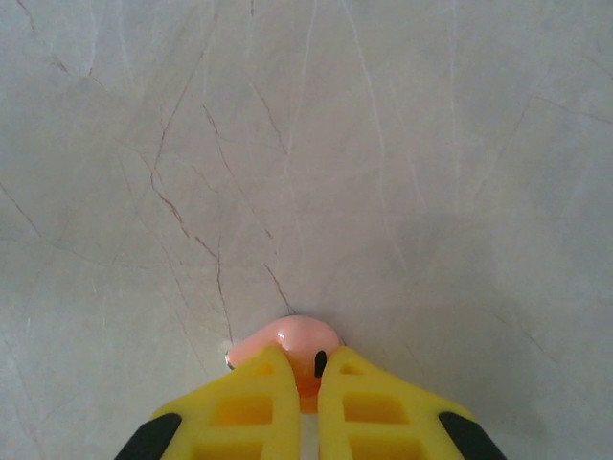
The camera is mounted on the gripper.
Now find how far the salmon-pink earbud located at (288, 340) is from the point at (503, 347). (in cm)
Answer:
The point at (503, 347) and the salmon-pink earbud located at (288, 340) are 5.0 centimetres apart.
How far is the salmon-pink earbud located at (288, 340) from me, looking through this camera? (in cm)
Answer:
The z-distance from the camera to the salmon-pink earbud located at (288, 340) is 9.2 centimetres.
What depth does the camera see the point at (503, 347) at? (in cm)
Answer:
The point at (503, 347) has a depth from the camera of 8.6 centimetres.
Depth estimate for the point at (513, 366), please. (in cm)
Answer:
Relative to the camera, the point at (513, 366) sits at a depth of 8.5 centimetres.
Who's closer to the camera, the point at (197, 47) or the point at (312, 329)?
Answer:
Between the point at (197, 47) and the point at (312, 329), the one closer to the camera is the point at (312, 329).
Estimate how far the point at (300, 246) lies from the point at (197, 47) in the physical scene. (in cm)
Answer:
From the point at (197, 47) to the point at (300, 246) it is 7.1 centimetres.
